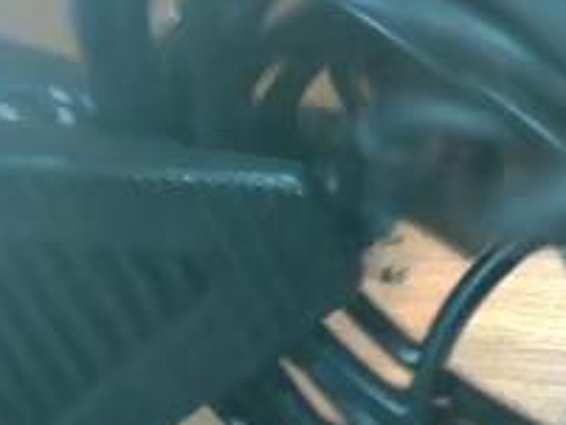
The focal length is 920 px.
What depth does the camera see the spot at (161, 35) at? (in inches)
4.0 in
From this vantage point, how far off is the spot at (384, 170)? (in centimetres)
9.8 cm
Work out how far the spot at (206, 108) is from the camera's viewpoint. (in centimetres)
10.2 cm
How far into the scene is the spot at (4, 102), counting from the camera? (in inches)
4.3 in
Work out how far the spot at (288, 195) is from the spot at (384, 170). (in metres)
0.013 m
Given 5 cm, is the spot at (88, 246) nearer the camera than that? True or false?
false
